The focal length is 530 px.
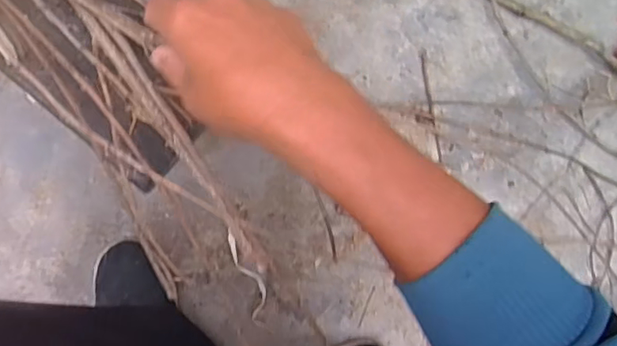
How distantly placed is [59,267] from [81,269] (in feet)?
0.098

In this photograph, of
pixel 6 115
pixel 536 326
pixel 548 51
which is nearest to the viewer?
pixel 536 326

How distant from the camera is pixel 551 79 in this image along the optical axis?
32.52 inches

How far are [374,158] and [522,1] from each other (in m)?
0.668

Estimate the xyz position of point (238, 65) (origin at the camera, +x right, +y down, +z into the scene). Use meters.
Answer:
(-0.037, -0.058, 0.281)

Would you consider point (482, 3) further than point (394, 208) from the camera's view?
Yes

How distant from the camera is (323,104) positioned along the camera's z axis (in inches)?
10.72

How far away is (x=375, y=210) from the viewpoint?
0.881 feet

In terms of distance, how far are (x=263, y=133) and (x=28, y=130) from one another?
1.954ft

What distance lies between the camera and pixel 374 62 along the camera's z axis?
0.803 metres

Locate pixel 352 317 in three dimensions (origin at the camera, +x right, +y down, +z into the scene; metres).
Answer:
(0.069, 0.221, 0.834)

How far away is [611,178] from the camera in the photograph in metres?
0.884

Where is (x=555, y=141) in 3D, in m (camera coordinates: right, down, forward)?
(0.398, -0.053, 0.847)

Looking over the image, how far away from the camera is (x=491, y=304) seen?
259mm

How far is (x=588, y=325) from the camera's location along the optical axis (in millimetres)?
258

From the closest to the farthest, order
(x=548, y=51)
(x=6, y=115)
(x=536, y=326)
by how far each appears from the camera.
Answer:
(x=536, y=326) → (x=6, y=115) → (x=548, y=51)

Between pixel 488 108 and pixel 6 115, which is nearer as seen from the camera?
pixel 6 115

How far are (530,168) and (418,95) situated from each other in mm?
221

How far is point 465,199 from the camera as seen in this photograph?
27.6 centimetres

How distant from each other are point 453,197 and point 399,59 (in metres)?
0.567

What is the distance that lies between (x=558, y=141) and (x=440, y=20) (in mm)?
274

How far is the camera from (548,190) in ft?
2.814

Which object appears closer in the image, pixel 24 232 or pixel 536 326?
pixel 536 326
